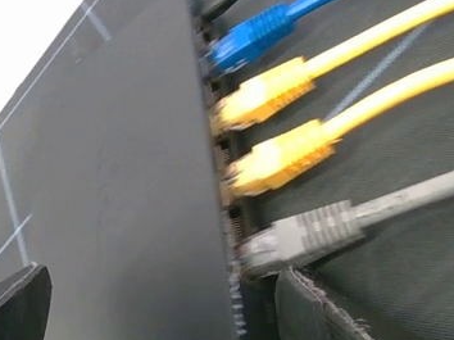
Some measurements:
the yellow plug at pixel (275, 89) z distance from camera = 0.169 metres
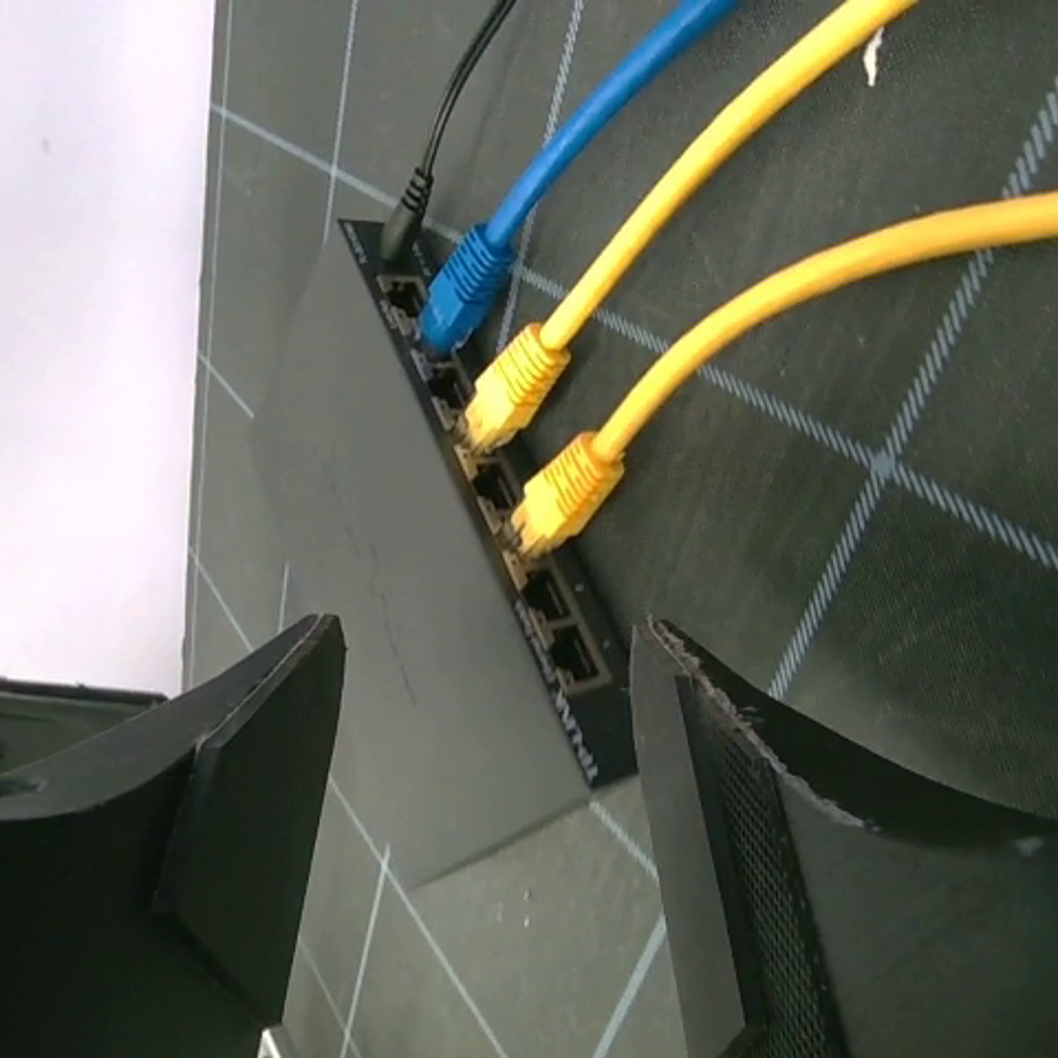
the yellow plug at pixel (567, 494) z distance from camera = 0.177 metres
